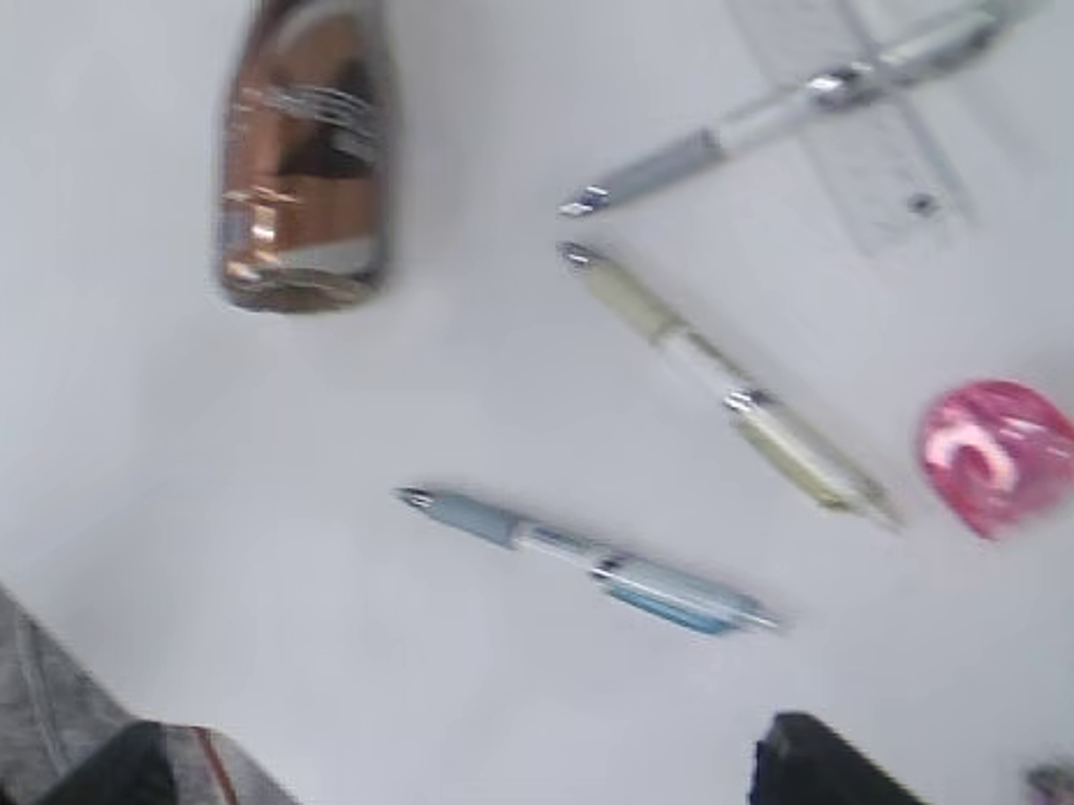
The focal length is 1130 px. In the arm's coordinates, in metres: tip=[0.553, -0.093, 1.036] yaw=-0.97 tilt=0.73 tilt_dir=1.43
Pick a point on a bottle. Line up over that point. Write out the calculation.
Bottle: pixel (304, 163)
Going straight down, the gripper lands at: (910, 624)
Offset right in the picture ≈ -0.188 m
Offset up in the picture ≈ 0.157 m
Picture right, in the arm's axes = (cos(yaw), sin(yaw)) = (cos(-0.97), sin(-0.97)) = (0.565, -0.825)
Picture up, in the arm's axes = (-sin(yaw), cos(yaw)) = (0.825, 0.565)
Move = offset right * picture right + offset up * picture up = -0.188 * (0.565, -0.825) + 0.157 * (0.825, 0.565) = (0.023, 0.244) m
New position = tip + move = (0.553, -0.093) + (0.023, 0.244) = (0.576, 0.151) m
Distance to move = sqrt(0.023^2 + 0.244^2) = 0.245 m
Lined up before moving (within 0.02 m)? 0.245 >= 0.02, so no
